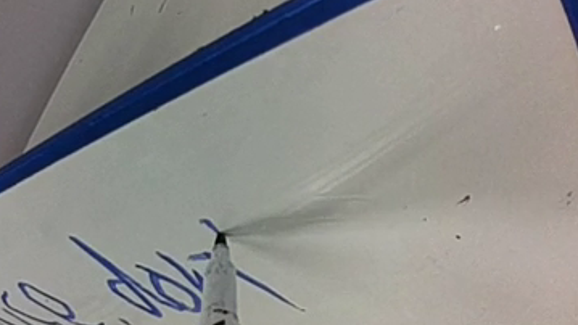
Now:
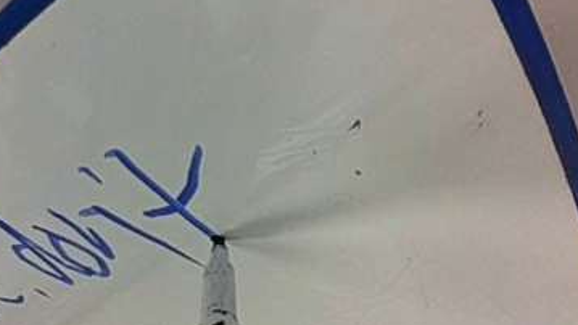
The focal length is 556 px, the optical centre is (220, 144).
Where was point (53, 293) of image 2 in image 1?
[138, 323]
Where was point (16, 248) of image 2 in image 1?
[112, 283]
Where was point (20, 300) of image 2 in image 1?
out of view
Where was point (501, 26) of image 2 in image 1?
out of view
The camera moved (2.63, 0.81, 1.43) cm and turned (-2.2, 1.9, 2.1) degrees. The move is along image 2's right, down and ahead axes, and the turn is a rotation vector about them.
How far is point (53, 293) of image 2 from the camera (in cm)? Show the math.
Match in image 1: (138, 323)
Lens distortion: too large to triangulate
Depth by eye ≈ 19.8 cm
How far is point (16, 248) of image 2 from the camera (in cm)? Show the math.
Match in image 1: (112, 283)
Lens distortion: too large to triangulate
Depth by eye ≈ 17.5 cm
